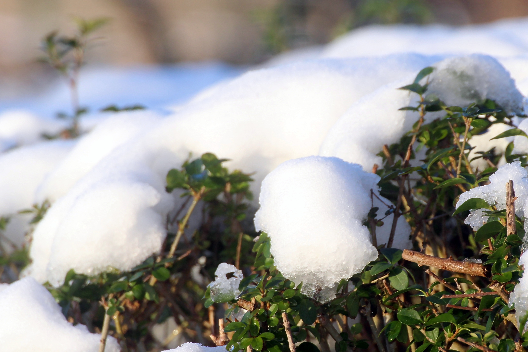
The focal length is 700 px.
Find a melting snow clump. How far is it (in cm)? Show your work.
Position in the image: (318, 220)
Opposite edges: (312, 156), (325, 301)
Span in the image = √((325 − 312)² + (301 − 156)²) = 146 px
True span ≈ 11.5 cm
Depth = focal length × true span ÷ span in the image = 700 × 11.5 ÷ 146 = 55.1 cm
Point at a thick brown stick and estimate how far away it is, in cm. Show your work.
Position in the image: (446, 264)
Opposite edges: (401, 255), (490, 272)
Span in the image = √((490 − 401)² + (272 − 255)²) = 91 px
True span ≈ 6.7 cm
Depth = focal length × true span ÷ span in the image = 700 × 6.7 ÷ 91 = 51.5 cm
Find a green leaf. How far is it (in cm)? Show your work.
Position in the image: (472, 205)
Opposite edges: (453, 212), (487, 202)
Span in the image = √((487 − 453)² + (212 − 202)²) = 35 px
True span ≈ 2.7 cm
Depth = focal length × true span ÷ span in the image = 700 × 2.7 ÷ 35 = 54.0 cm
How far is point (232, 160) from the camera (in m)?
0.722
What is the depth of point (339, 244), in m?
0.543
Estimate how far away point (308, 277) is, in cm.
55.4
